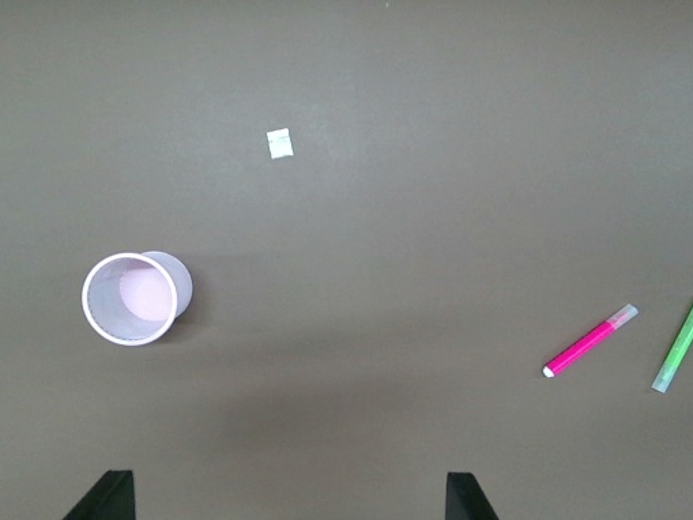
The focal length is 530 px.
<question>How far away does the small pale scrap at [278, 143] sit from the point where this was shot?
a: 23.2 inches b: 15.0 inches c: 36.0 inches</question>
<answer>a: 23.2 inches</answer>
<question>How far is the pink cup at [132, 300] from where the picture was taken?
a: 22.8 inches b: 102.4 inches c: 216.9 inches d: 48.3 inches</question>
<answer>a: 22.8 inches</answer>
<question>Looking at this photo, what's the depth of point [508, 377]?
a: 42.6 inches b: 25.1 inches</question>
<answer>b: 25.1 inches</answer>
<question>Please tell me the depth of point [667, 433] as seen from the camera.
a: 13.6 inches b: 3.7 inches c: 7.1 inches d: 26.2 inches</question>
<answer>d: 26.2 inches</answer>
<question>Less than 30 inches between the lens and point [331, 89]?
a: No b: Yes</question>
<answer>b: Yes</answer>
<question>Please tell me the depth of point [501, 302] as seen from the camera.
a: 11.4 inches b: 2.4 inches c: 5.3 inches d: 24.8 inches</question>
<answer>d: 24.8 inches</answer>
